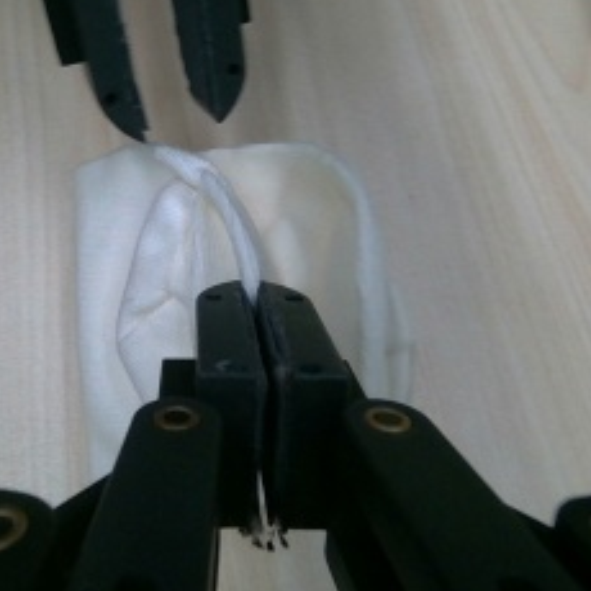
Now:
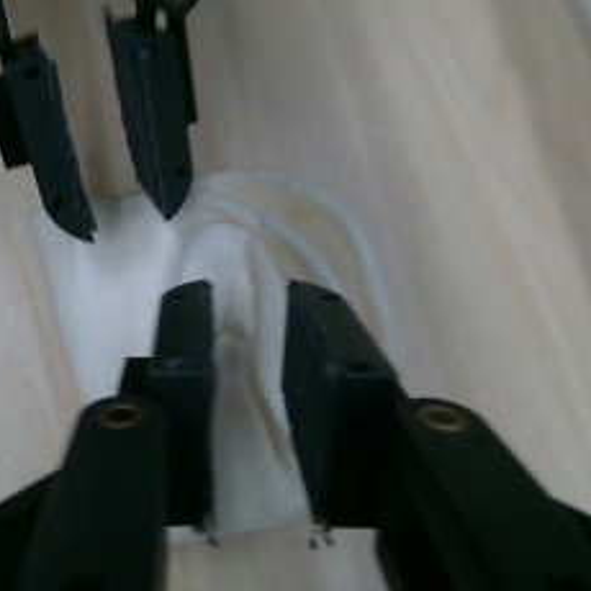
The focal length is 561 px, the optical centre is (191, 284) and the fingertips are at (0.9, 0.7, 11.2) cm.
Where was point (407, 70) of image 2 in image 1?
[484, 50]
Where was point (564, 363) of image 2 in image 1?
out of view
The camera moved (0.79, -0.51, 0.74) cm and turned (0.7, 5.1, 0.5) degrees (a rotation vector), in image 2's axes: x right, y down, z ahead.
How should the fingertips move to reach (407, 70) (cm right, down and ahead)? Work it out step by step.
Same point in image 1: (484, 50)
Lens distortion: small, but the point shifts too little to triangulate reliably
Depth: about 19.0 cm
Right of the camera = (x - centre x) * depth / focal length = (407 - 191) * 19.0 / 561 = 7.3 cm
Down from the camera = (y - centre y) * depth / focal length = (70 - 284) * 19.0 / 561 = -7.2 cm
From the fingertips = (right, down, depth) - fingertips = (7.3, -7.2, 19.0) - (0.9, 0.7, 11.2) = (6.4, -7.9, 7.8) cm
Is that point where the fingertips would close? no
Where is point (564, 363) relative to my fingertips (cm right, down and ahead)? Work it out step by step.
Same point in image 1: out of view, so can't triangulate
Depth: about 16.5 cm
Right of the camera = (x - centre x) * depth / focal length = (564 - 191) * 16.5 / 561 = 11.0 cm
Down from the camera = (y - centre y) * depth / focal length = (363 - 284) * 16.5 / 561 = 2.3 cm
From the fingertips = (right, down, depth) - fingertips = (11.0, 2.3, 16.5) - (0.9, 0.7, 11.2) = (10.1, 1.6, 5.3) cm
Is that point where the fingertips would close? no
